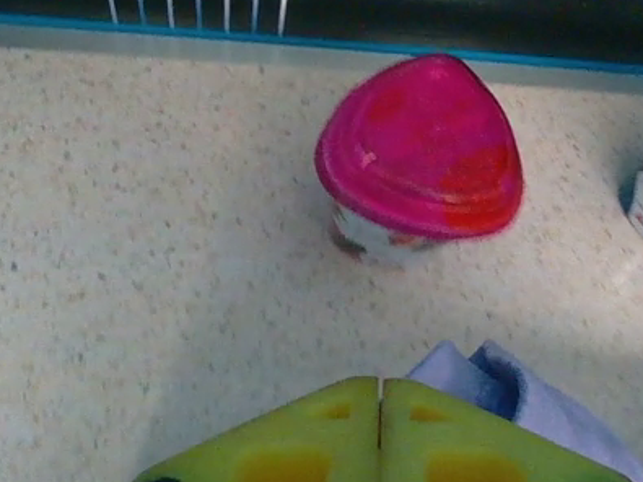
(1) Hey, how wide's the pink-lidded plastic cup at pixel (415,152)?
Solution: 9.4 cm
